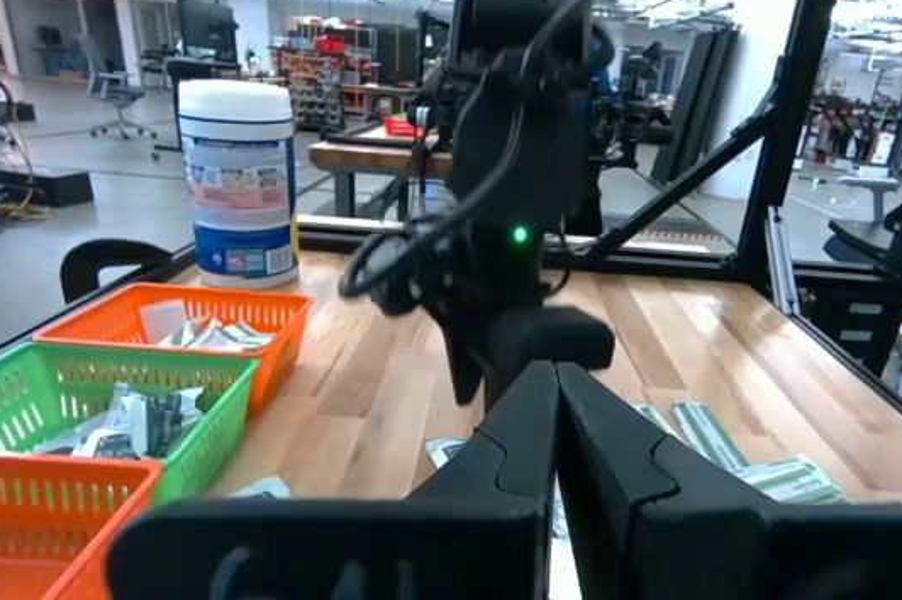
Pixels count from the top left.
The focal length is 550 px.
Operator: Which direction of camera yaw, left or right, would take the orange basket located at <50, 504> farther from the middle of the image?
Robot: Right
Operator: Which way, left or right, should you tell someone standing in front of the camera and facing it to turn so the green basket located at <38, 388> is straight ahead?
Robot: Right
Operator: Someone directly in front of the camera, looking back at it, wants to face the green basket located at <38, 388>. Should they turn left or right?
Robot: Right
